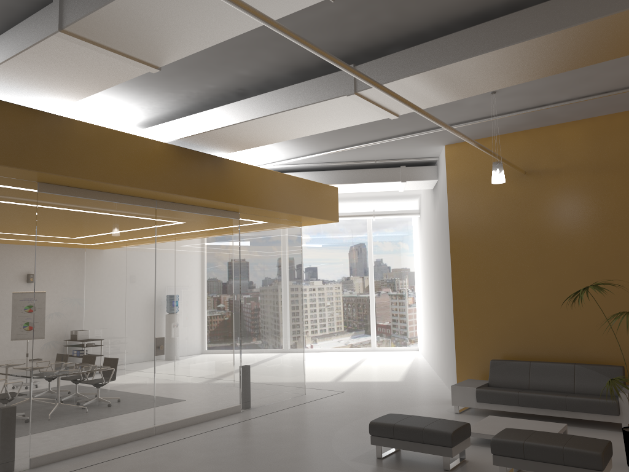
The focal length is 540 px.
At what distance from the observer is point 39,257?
21.1 ft

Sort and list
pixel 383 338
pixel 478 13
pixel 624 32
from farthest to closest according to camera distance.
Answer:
pixel 383 338 → pixel 478 13 → pixel 624 32

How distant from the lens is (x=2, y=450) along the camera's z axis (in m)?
5.91

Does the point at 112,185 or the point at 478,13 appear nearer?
the point at 478,13

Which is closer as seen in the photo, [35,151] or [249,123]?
[35,151]

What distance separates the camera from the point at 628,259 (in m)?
8.04

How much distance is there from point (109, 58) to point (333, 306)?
13583mm

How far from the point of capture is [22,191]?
249 inches

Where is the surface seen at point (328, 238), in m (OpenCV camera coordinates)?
(0.48, 0.09, 18.06)

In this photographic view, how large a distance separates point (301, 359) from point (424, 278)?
5.44 metres

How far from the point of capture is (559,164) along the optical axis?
342 inches

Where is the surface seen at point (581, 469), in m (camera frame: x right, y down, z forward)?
(2.42, 2.12, 4.93)

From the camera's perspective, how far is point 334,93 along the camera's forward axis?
6.00 m

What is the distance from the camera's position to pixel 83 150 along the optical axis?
21.1ft

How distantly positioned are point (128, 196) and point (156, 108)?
4.25 feet

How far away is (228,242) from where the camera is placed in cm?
898

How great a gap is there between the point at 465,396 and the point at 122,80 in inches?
254

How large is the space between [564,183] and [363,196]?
685cm

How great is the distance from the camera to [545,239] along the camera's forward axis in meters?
8.74

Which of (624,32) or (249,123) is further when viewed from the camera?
(249,123)

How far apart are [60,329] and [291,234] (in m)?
4.74

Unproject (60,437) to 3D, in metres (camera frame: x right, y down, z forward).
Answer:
(-3.01, 2.38, 6.45)

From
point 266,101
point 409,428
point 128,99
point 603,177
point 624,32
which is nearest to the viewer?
point 624,32
